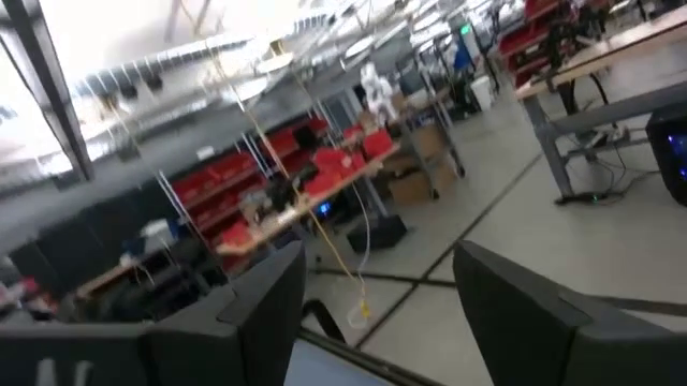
Distance from camera to the point at <151, 248> minus distance to the point at <637, 196>: what is it?

1.62 m

I'm trying to tell which is farther from the camera, the point at <600, 114> or the point at <247, 191>.

the point at <247, 191>

Could you work out the distance between the point at <286, 44> and the point at <247, 191>?

2.06 m

